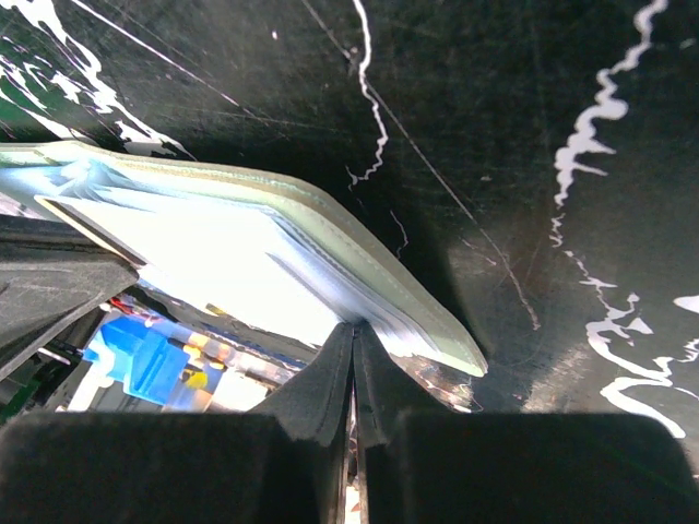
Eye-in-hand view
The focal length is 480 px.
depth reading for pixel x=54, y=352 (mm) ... 424
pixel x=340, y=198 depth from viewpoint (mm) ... 90
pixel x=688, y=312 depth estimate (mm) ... 74
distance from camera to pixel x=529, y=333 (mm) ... 111
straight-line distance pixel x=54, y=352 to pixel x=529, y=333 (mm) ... 443
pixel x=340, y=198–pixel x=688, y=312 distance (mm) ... 62
